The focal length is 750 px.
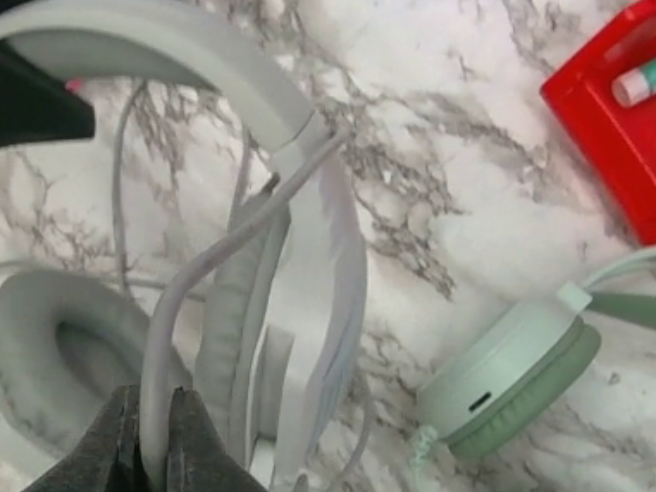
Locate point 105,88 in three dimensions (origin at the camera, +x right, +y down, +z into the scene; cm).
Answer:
(-16.8, -11.9, 55.5)

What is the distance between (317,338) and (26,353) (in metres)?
0.118

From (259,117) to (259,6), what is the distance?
0.350 meters

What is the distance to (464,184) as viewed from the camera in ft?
1.679

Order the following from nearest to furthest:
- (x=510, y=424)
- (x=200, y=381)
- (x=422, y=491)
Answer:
(x=200, y=381)
(x=510, y=424)
(x=422, y=491)

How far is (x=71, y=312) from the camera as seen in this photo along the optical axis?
319mm

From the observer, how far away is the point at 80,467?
0.093m

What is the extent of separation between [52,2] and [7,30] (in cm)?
1.8

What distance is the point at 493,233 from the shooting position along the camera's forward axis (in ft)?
1.650

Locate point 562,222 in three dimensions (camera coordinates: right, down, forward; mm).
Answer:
(142, -13, 500)

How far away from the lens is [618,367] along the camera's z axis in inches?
18.81

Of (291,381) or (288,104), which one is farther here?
(291,381)

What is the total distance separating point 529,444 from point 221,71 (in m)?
0.333

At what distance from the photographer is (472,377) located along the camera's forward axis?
0.390 m

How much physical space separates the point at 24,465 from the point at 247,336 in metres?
0.108

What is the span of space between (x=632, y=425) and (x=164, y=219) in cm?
32.4

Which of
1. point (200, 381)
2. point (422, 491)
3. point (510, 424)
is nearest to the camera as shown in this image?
point (200, 381)

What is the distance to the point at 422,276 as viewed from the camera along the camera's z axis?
500mm

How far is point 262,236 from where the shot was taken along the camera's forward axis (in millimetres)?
248

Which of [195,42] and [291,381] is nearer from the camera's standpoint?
[195,42]

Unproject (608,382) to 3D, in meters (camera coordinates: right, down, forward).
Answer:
(0.164, 0.083, 0.476)

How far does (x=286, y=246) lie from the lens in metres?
0.253

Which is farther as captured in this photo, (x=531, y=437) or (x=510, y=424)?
(x=531, y=437)
